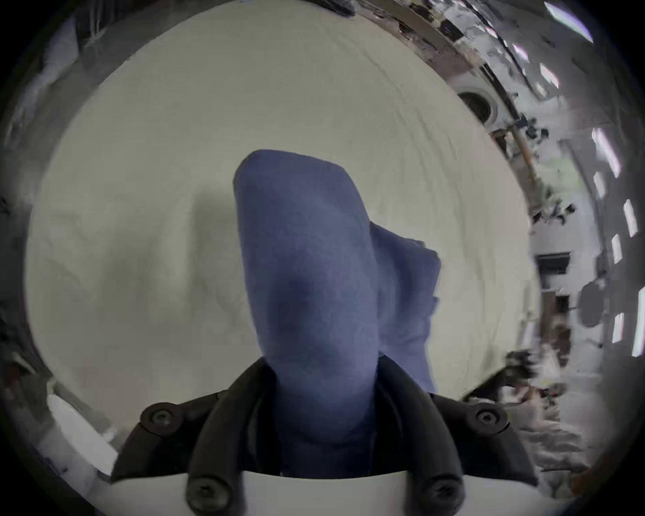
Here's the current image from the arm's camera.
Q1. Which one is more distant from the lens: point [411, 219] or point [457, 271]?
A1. Point [457, 271]

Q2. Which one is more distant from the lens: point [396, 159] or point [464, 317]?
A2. Point [464, 317]

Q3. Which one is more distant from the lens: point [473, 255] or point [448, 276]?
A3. Point [473, 255]

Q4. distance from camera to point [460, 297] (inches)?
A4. 12.3 inches

